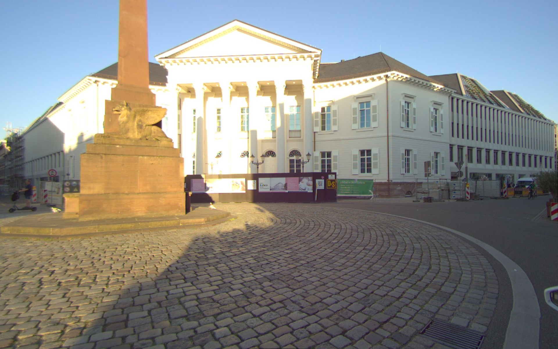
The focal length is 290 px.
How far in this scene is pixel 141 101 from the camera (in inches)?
387

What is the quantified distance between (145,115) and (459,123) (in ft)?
139

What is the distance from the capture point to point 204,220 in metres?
8.61

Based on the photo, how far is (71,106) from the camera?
3670 centimetres

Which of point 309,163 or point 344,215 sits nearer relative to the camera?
point 344,215

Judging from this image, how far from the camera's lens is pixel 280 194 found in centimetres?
2548

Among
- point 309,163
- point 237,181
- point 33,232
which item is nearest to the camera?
point 33,232

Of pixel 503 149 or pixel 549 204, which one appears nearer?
pixel 549 204

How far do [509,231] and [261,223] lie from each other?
7143 mm

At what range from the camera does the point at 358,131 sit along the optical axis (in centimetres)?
3273

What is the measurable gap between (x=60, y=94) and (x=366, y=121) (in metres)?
39.8

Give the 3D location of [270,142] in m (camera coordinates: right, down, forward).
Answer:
(-1.27, -3.97, 34.30)

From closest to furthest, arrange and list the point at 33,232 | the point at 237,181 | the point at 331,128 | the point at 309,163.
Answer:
the point at 33,232, the point at 237,181, the point at 309,163, the point at 331,128

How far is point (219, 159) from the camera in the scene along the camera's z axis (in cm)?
3506

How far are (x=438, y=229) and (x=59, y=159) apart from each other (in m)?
51.8

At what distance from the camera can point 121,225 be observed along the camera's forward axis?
756 cm

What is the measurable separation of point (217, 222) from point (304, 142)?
898 inches

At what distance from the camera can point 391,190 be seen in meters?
31.0

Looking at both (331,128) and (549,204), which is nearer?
(549,204)

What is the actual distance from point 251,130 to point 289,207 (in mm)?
18238

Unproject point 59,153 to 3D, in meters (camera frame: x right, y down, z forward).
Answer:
(-33.47, -3.28, 43.16)

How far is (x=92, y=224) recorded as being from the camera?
720 centimetres

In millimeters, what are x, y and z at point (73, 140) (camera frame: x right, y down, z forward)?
(-26505, -4391, 36476)
